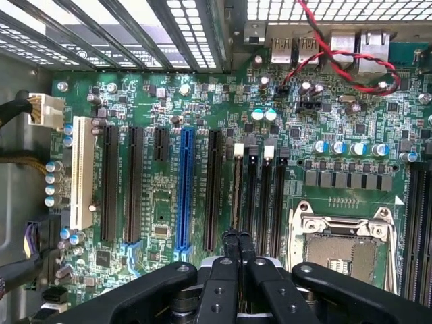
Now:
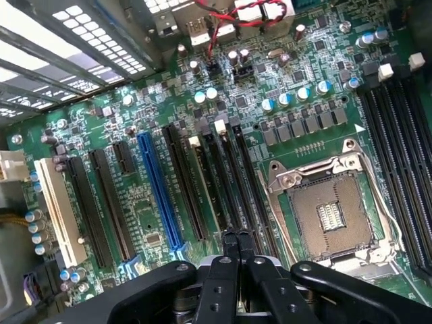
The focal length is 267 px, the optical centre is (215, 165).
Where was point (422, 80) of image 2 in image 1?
out of view
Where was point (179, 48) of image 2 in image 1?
[256, 60]
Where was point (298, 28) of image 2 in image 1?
[380, 84]
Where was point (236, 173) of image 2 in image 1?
[265, 199]
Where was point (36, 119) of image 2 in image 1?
[88, 73]
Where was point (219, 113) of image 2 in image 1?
[270, 136]
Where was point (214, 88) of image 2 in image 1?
[275, 111]
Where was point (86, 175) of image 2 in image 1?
[118, 147]
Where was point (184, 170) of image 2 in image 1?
[216, 178]
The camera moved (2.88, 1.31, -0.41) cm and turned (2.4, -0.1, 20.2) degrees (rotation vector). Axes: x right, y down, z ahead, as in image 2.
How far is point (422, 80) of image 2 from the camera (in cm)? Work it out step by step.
Match in image 1: out of view, so can't triangulate
Estimated depth: about 18.7 cm
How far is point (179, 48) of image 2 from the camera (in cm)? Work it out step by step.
Match in image 1: (256, 60)
Lens distortion: small
With the camera's turn undone = (256, 60) rotated by (-2.4, 0.1, -20.2) degrees = (220, 65)
Shift in x = 220 - 179 = 41 px
Pixels from centre = 220 - 215 = 5 px
Depth = (focal length * move right - pixels from centre * move ahead) / shift = (267 * 2.88 - 5 * (-0.41)) / 41 = (768.96 - (-2.05)) / 41 = 771.01 / 41 = 18.8 cm
